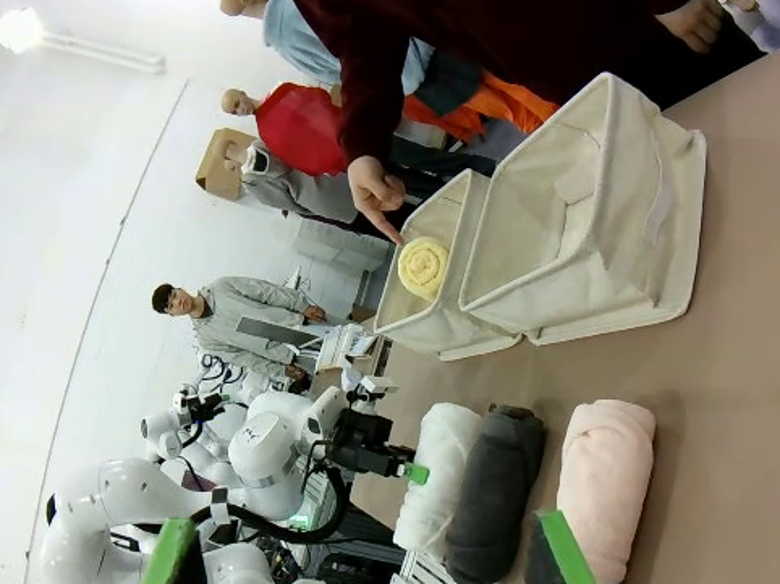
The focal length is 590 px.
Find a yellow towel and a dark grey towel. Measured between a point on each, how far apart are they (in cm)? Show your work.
Yellow towel: pixel (424, 256), depth ≈ 77.5 cm
Dark grey towel: pixel (502, 466), depth ≈ 63.0 cm
Offset in the image plane ≈ 26.9 cm
Depth offset = 77.5 − 63.0 = 14.5 cm
Total distance = √(offset in the image plane² + depth offset²) = √(26.9² + 14.5²) = 30.6 cm
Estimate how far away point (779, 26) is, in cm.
119.5
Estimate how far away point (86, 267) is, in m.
4.22
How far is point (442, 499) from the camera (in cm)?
77.7
